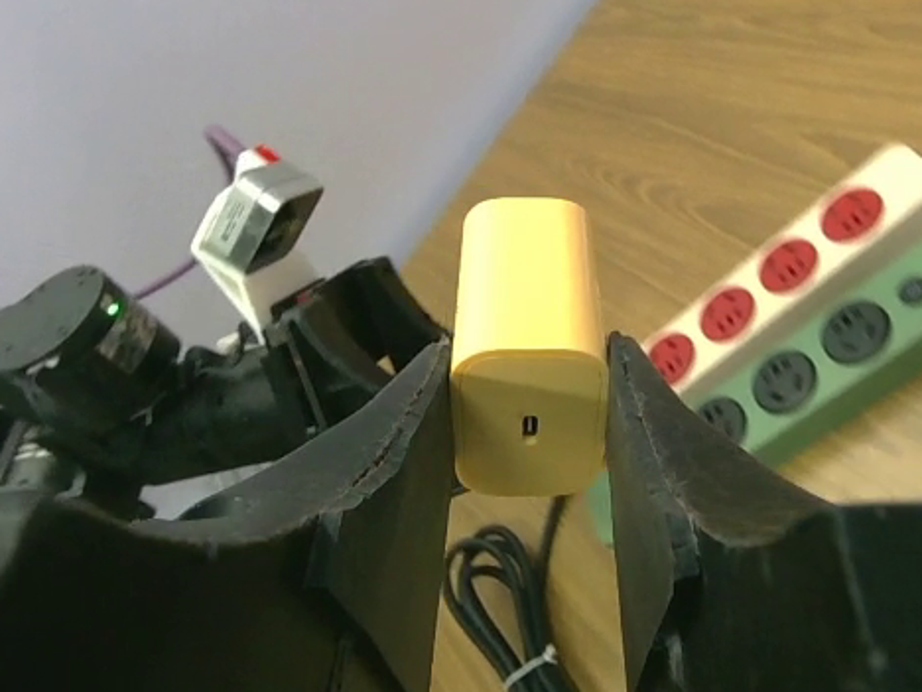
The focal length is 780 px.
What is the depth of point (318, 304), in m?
0.343
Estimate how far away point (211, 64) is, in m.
0.712
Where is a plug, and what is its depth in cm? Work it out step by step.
Location: (523, 290)
Endpoints: (454, 347), (603, 347)
Apparent span = 603 - 454 = 149 px
Actual span ≈ 2.5 cm
Distance from the camera = focal length · actual span / apparent span = 780 · 2.5 / 149 = 13.1 cm
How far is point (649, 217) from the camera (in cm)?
58.3
